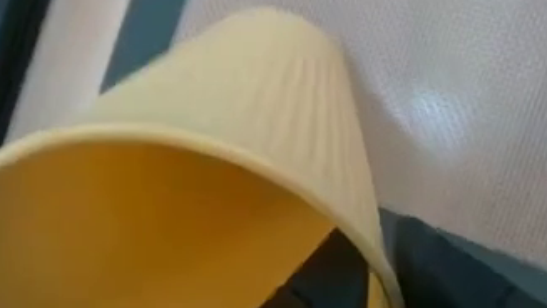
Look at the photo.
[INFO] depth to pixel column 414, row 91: 179 millimeters
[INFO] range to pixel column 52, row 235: 127 millimeters
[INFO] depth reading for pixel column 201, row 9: 211 millimeters
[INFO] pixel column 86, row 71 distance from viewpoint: 230 millimeters
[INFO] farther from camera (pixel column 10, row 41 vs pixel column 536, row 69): Pixel column 10, row 41
